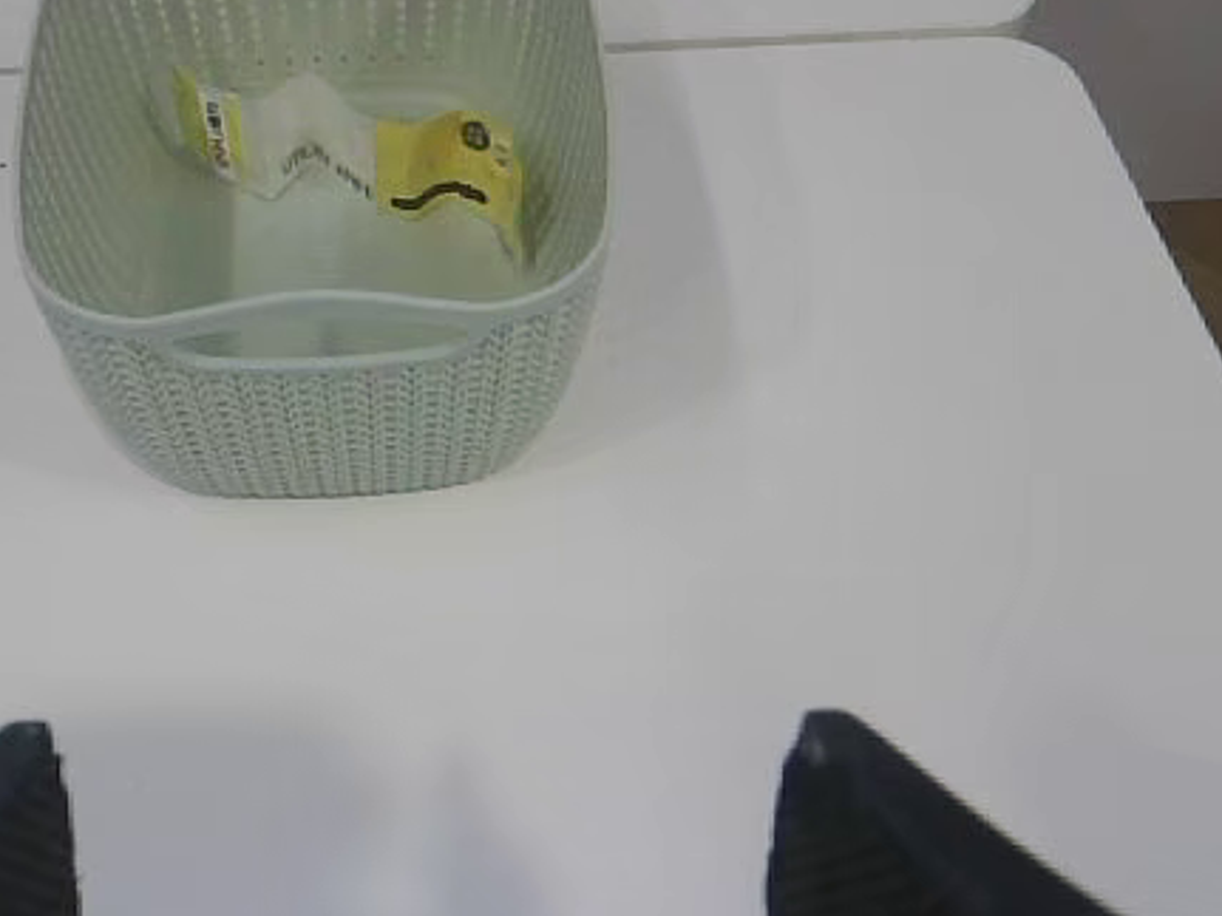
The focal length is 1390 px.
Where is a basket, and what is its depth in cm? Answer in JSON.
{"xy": [313, 406], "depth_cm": 35.5}
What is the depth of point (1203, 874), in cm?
33.6
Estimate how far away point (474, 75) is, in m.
0.500
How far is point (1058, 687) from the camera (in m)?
0.366
